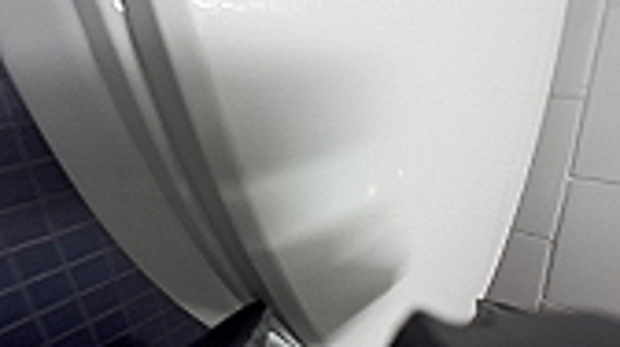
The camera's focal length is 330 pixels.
- How far is the surface at column 551, row 105 from me, looking through this camera?
A. 0.646 m B. 1.254 m C. 0.333 m D. 2.432 m
- C
- How much distance lies between the surface at column 573, row 249 and the surface at column 596, row 179, point to point?
A. 0.080 m B. 0.057 m C. 0.113 m
- A
- How far away does the surface at column 540, row 278 sit from the point where this was shot?
A. 0.823 m B. 0.562 m C. 1.206 m D. 0.383 m
- D
- Could you estimate how far the surface at column 596, row 179 is from the camera?
A. 0.321 m B. 0.152 m
- A
